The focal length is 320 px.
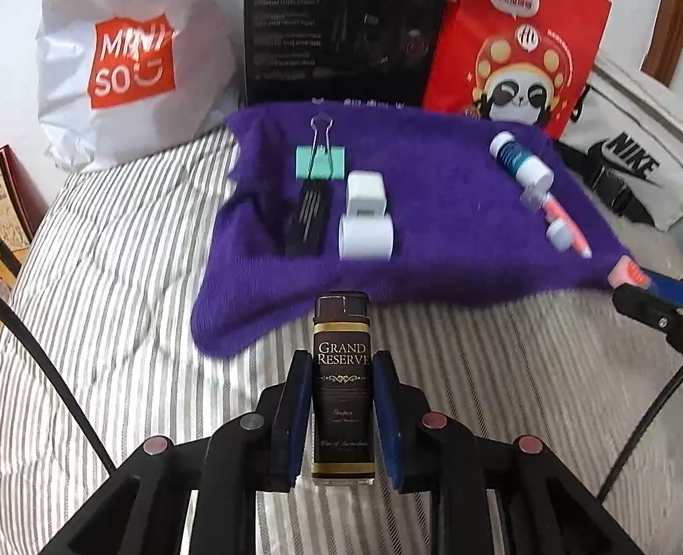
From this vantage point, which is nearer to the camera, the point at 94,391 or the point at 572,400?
the point at 94,391

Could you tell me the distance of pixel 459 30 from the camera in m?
0.25

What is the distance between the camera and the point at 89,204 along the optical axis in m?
0.23

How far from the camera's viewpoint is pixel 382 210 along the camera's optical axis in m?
0.23

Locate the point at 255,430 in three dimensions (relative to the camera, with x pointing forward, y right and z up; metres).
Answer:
(0.075, -0.022, -0.040)

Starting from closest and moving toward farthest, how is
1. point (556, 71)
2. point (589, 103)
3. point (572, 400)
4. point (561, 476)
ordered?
1. point (561, 476)
2. point (572, 400)
3. point (556, 71)
4. point (589, 103)

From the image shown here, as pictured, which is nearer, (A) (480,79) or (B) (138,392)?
(B) (138,392)

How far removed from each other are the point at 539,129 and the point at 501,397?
0.33m

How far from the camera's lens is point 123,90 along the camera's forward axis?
19.2cm

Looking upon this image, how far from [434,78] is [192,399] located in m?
0.39

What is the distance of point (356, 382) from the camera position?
11.3cm

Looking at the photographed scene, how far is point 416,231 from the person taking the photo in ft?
0.78

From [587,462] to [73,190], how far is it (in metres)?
0.52

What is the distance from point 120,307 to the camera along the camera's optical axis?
18.2 cm

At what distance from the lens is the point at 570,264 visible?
195 millimetres

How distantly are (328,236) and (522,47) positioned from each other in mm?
329

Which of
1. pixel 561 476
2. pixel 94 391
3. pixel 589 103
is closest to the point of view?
pixel 561 476

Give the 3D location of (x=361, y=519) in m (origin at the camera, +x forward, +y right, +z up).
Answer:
(0.126, 0.010, -0.121)

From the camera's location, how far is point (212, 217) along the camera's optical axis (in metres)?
0.23

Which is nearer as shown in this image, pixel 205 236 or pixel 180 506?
pixel 180 506

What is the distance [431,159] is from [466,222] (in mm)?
91

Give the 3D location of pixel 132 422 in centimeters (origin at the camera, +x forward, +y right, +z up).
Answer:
(14.0, -11.9, -8.2)

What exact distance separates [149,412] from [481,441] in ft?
0.55
